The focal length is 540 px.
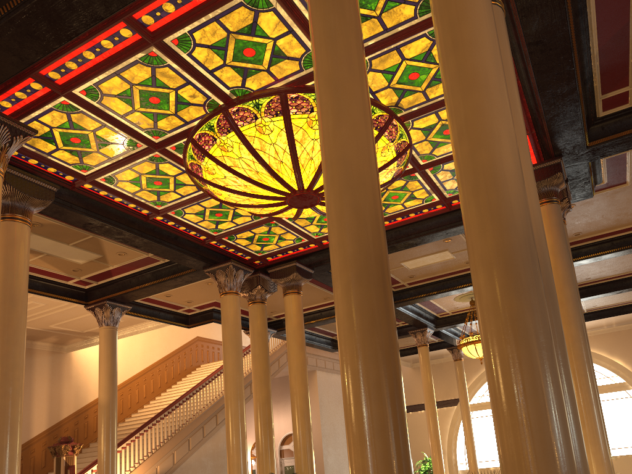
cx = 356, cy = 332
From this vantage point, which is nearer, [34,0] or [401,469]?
[401,469]

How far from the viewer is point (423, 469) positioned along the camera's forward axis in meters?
16.6

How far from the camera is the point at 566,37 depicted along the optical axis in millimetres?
5116

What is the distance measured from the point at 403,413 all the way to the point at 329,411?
18807 mm

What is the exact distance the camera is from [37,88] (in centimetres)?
539

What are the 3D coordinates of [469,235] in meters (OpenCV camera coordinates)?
(0.58, -0.51, 2.83)

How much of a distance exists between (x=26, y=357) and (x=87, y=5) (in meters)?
12.9

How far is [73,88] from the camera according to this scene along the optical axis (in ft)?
17.6

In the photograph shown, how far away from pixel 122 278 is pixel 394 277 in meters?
5.82

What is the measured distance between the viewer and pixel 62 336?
14.7 meters

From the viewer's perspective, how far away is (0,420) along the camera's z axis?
5698mm

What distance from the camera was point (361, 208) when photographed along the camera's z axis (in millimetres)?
3127

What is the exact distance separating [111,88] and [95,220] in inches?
102

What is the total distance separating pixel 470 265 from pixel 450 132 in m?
0.79

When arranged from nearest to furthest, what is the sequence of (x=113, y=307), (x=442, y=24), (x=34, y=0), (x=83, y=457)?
(x=442, y=24) < (x=34, y=0) < (x=113, y=307) < (x=83, y=457)

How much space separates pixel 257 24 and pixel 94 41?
1489 mm

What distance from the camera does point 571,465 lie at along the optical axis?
249cm

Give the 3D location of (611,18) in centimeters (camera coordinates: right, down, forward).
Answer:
(248, -313, 535)

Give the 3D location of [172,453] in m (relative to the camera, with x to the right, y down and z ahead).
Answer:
(-4.71, 3.09, 13.72)

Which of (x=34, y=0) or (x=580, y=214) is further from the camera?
(x=580, y=214)

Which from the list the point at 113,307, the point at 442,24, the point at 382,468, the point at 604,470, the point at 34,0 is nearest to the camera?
the point at 382,468

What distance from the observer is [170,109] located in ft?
19.4

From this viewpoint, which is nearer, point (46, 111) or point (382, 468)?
point (382, 468)
